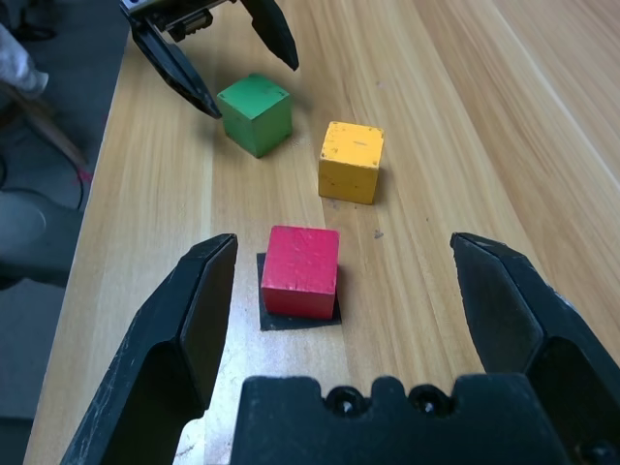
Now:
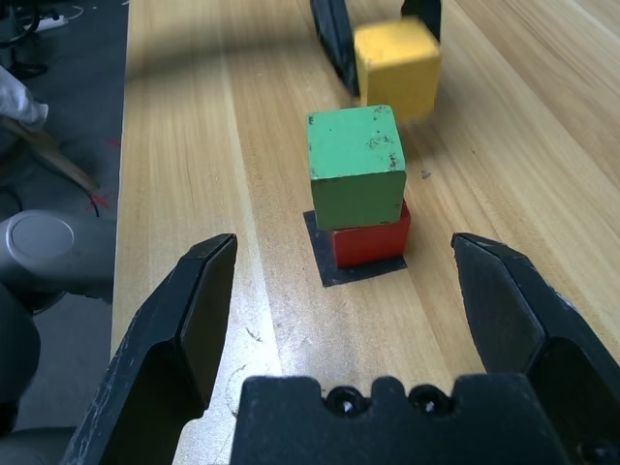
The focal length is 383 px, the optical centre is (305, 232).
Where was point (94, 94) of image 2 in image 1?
[98, 69]
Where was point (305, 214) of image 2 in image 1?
[258, 255]
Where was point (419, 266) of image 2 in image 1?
[353, 325]
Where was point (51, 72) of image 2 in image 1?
[59, 39]
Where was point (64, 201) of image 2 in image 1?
[50, 172]
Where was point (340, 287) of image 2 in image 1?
[276, 333]
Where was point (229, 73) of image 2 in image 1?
hidden
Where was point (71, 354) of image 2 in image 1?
[32, 327]
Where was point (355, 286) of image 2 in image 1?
[290, 334]
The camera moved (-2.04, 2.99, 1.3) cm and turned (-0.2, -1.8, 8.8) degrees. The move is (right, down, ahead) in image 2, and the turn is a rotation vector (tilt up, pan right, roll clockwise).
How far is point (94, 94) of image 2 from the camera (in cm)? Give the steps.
Same point in image 1: (98, 69)
Lens distortion: small
Without the rotation = (98, 69) rotated by (0.2, 1.8, -8.8) degrees = (91, 102)
Parallax in y = 102 - 94 = 8 px, too small to triangulate
Depth ≈ 157.0 cm
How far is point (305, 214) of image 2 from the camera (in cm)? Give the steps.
Same point in image 1: (258, 255)
Lens distortion: small
Without the rotation = (258, 255) rotated by (0.2, 1.8, -8.8) degrees = (274, 260)
Parallax in y = 260 - 214 = 46 px
Pixels from centre = 260 - 232 = 28 px
Depth = (focal length × move down - pixels from centre × move ahead) / parallax = (383 × 2.99 - 28 × 1.3) / 46 = (1145.17 - 36.4) / 46 = 1108.77 / 46 = 24.1 cm
